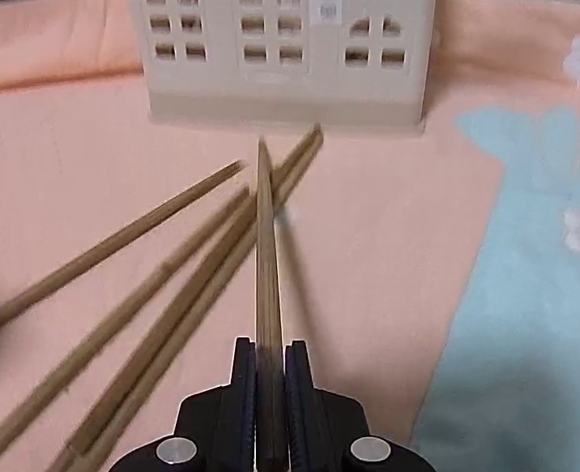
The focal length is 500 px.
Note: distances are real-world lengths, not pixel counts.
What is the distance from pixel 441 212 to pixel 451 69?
0.177 metres

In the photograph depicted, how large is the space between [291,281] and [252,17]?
0.158m

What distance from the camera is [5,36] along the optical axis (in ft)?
1.267

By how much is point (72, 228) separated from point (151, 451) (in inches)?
8.08

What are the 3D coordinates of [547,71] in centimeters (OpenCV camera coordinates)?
(21.6, -13.5, 36.0)

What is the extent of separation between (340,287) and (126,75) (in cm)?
28.5

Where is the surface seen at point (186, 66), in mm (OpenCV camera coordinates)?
(-66, -109, 305)

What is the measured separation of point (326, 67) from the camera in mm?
290

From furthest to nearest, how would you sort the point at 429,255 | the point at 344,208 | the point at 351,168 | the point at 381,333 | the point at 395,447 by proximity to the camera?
the point at 351,168
the point at 344,208
the point at 429,255
the point at 381,333
the point at 395,447

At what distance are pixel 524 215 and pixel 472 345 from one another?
99mm

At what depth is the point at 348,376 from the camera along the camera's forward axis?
0.188 meters

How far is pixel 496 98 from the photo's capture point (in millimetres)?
352

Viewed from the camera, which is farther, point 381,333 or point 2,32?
point 2,32

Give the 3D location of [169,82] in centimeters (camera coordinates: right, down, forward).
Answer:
(-8.0, -10.3, 31.7)

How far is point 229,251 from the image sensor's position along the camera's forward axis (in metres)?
0.238

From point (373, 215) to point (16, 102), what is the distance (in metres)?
0.325

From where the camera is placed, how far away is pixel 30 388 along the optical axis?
181 mm

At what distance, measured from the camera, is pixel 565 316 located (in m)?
0.203

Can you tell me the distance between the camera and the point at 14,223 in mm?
260

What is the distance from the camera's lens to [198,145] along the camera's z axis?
31.2cm

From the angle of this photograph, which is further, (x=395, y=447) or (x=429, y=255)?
(x=429, y=255)

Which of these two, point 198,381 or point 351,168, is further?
point 351,168

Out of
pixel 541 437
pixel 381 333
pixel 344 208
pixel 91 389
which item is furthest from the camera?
pixel 344 208
